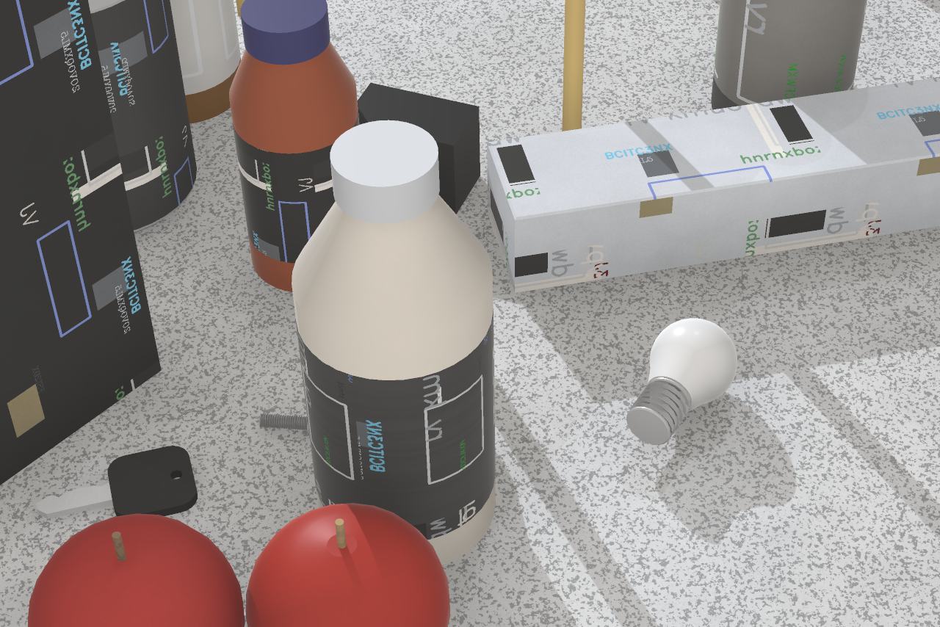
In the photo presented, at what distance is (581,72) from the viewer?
0.702 m

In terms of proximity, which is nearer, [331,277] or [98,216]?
[331,277]

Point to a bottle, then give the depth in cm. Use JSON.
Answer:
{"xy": [399, 342], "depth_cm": 48.8}

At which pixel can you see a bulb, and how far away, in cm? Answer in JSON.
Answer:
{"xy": [682, 377], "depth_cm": 58.7}

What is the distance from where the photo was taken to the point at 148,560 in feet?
1.609

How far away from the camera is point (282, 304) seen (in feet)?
2.140

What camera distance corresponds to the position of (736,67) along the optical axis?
704mm

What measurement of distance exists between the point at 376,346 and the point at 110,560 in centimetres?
9.7

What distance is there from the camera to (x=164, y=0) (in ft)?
2.097

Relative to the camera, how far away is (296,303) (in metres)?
0.504

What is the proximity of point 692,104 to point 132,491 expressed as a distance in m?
0.301

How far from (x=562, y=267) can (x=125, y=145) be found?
17.1 centimetres

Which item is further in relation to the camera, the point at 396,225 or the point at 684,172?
the point at 684,172

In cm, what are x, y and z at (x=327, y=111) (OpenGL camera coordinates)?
(-5.0, 7.1, -60.6)

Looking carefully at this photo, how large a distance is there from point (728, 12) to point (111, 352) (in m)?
0.281

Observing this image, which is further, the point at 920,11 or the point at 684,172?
the point at 920,11

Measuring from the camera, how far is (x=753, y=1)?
0.678 meters

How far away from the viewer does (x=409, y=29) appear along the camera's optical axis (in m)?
0.785

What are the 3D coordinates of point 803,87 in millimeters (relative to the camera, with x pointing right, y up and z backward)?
(134, 91, -697)
